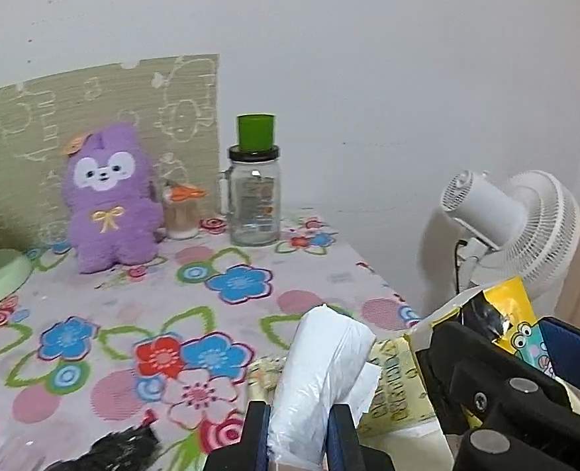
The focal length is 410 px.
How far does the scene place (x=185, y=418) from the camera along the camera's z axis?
30.3 centimetres

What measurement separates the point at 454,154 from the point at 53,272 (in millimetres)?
793

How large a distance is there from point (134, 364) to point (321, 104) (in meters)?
0.531

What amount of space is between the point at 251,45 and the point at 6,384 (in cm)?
59.0

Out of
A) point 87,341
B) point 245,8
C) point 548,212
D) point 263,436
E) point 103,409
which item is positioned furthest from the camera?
point 548,212

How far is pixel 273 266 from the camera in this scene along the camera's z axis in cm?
54.5

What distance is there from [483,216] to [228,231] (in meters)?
0.452

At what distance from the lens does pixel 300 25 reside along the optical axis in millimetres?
629

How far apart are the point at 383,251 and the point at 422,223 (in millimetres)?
112

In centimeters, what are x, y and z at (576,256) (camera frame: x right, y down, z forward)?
(88.5, 2.4, 104.1)

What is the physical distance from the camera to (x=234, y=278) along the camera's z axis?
1.687 feet

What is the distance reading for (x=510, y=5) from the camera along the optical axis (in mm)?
707

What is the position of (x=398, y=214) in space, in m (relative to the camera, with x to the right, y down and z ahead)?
(0.226, -0.048, 0.840)

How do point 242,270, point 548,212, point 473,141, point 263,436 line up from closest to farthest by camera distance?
point 263,436, point 242,270, point 548,212, point 473,141

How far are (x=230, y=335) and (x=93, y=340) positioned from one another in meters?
0.152

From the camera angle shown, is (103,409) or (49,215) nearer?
(103,409)

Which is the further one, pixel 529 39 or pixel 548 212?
pixel 529 39

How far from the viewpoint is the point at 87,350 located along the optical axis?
1.239ft

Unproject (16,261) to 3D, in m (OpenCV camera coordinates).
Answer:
(-0.417, 0.021, 0.523)

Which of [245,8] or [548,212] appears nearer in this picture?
[245,8]

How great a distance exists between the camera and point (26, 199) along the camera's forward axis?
585 millimetres

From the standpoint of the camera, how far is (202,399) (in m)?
0.323

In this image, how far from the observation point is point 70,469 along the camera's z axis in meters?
0.203
